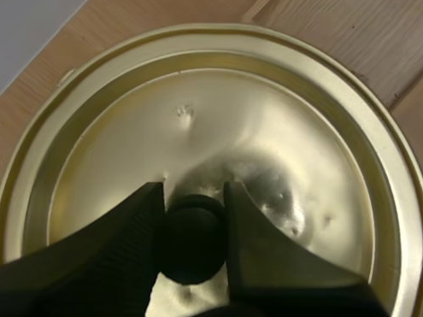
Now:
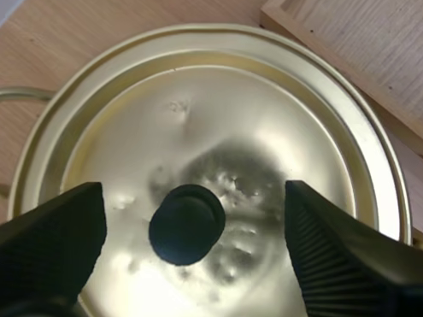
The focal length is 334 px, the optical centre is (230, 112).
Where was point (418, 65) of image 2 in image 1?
[344, 60]
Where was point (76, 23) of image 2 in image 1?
[114, 27]
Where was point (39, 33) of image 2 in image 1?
[88, 34]
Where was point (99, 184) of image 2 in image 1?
on the gripper
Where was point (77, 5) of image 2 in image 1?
[115, 14]
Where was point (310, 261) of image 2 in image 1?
on the gripper
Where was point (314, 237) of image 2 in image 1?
on the gripper
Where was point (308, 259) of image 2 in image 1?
on the gripper
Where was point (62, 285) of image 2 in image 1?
on the gripper
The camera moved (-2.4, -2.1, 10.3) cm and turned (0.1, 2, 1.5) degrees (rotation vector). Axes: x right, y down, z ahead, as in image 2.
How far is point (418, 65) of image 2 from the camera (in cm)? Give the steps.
Match in image 1: (344, 60)
Lens distortion: small
Without the rotation = (344, 60) rotated by (-0.1, -2, -1.5) degrees = (330, 58)
Disparity in x = 330 − 418 = -88 px
Pixels from centre = 330 − 230 = 100 px
Depth = (focal length × move right − pixels from centre × move ahead) / disparity = (334 × (-2.4) − 100 × 10.3) / (-88) = (-801.6 − 1030) / (-88) = -1831.6 / (-88) = 20.8 cm
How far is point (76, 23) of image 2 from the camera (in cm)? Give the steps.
Match in image 1: (114, 27)
Lens distortion: small
Without the rotation = (114, 27) rotated by (-0.1, -2, -1.5) degrees = (99, 30)
Disparity in x = 99 − 76 = 23 px
Pixels from centre = 99 − 230 = -131 px
Depth = (focal length × move right − pixels from centre × move ahead) / disparity = (334 × (-2.4) − (-131) × 10.3) / 23 = (-801.6 − (-1349.3)) / 23 = 547.7 / 23 = 23.8 cm
